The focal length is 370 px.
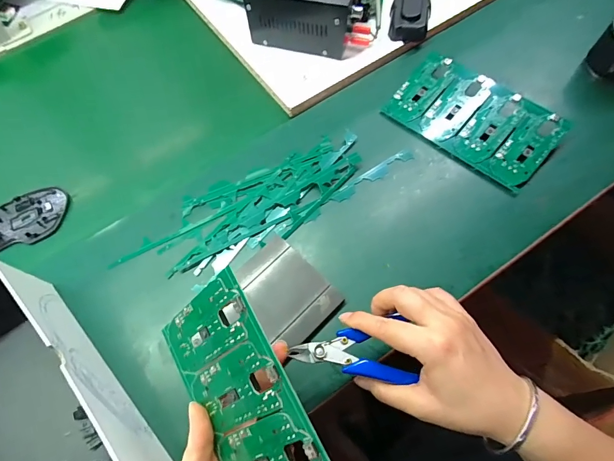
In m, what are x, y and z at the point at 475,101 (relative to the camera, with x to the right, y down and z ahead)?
(0.203, -0.154, 0.465)

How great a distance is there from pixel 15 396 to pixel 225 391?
250mm

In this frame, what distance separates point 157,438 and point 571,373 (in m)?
0.738

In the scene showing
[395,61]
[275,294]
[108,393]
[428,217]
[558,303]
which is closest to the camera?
[108,393]

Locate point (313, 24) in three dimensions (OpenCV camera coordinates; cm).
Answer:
(0.8, -26.0, 48.8)

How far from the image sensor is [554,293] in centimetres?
83.8

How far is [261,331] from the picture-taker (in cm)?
23.0

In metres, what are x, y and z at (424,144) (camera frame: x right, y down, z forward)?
(0.142, -0.103, 0.461)

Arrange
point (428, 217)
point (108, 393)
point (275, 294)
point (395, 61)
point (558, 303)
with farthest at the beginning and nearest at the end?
point (558, 303) → point (395, 61) → point (428, 217) → point (275, 294) → point (108, 393)

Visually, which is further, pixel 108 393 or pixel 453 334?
pixel 108 393

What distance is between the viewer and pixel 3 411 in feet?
1.122

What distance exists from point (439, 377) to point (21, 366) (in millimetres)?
395

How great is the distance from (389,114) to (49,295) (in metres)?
0.439

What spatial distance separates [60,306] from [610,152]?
2.114 feet

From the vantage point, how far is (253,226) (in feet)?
1.373

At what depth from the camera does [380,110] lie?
18.98 inches

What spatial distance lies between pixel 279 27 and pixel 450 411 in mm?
487

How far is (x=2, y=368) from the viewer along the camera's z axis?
0.358 metres

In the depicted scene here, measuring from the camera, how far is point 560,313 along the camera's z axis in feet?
2.755

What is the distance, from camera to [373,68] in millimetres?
506

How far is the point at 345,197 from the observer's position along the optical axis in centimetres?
43.7

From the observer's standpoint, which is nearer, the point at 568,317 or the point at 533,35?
the point at 533,35

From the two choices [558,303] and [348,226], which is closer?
[348,226]
